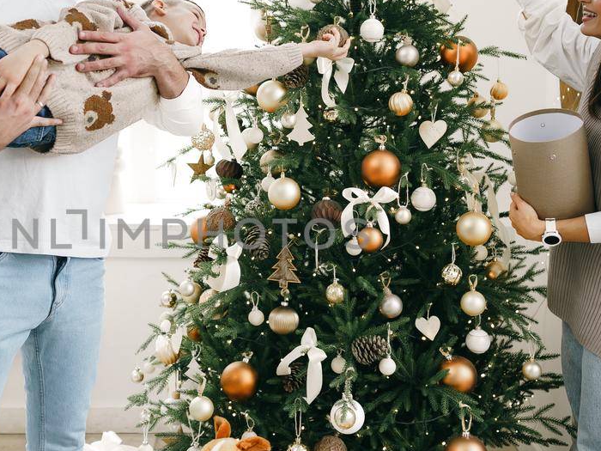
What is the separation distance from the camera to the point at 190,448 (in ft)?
6.96

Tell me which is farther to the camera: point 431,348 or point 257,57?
point 431,348

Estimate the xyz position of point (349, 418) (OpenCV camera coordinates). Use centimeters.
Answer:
(10, 40, 191)

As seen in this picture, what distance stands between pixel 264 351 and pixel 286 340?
57 millimetres

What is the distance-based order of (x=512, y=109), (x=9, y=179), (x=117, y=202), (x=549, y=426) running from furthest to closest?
(x=512, y=109) > (x=549, y=426) > (x=117, y=202) > (x=9, y=179)

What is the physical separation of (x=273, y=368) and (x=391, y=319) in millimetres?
292

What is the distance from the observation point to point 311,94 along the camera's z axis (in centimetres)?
203

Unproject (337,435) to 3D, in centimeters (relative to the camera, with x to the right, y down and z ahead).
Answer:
(8, 48, 208)

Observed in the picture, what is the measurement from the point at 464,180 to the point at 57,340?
0.92m

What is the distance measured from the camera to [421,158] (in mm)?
1954

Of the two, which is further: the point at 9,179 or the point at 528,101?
the point at 528,101

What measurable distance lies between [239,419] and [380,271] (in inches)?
19.0

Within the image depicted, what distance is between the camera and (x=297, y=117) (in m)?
2.01

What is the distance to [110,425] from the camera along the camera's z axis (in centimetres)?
330

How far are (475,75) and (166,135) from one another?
1761 millimetres

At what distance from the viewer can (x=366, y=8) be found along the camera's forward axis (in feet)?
6.70

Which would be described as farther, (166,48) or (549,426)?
(549,426)

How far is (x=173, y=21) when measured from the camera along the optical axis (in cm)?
177

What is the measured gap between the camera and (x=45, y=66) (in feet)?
4.90

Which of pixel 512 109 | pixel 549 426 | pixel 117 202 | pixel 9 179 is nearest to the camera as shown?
pixel 9 179

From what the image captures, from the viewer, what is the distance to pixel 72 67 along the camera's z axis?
1.56m

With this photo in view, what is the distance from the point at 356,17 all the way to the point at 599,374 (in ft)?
3.05

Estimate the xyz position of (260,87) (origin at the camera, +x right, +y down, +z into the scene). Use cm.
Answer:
(-9, -30, 198)
